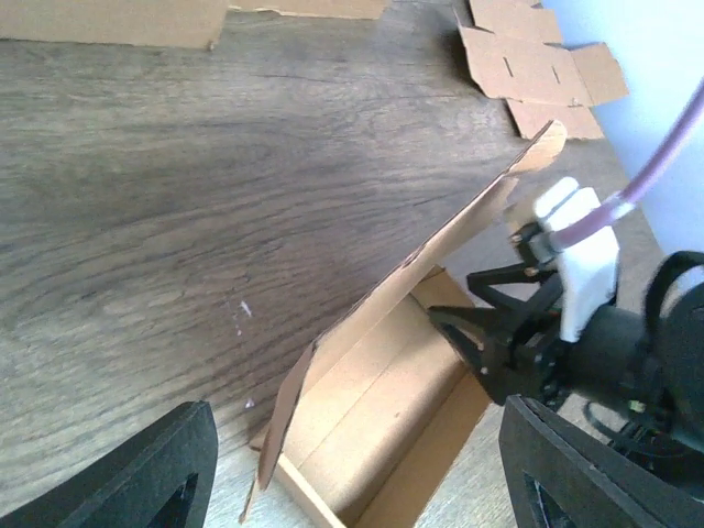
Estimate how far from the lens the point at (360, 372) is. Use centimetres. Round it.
33 cm
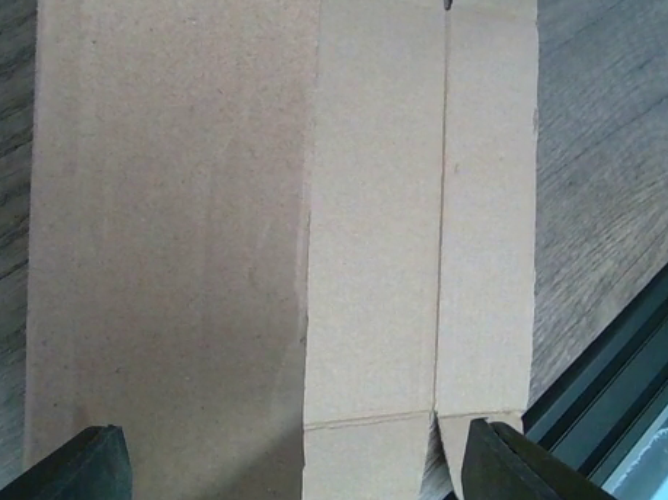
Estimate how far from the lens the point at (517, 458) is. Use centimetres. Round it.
8 cm
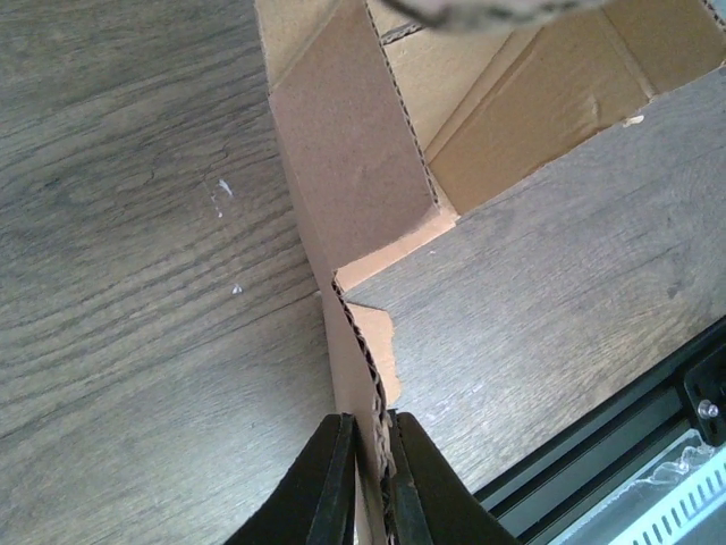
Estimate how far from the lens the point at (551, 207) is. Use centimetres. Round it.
34 cm
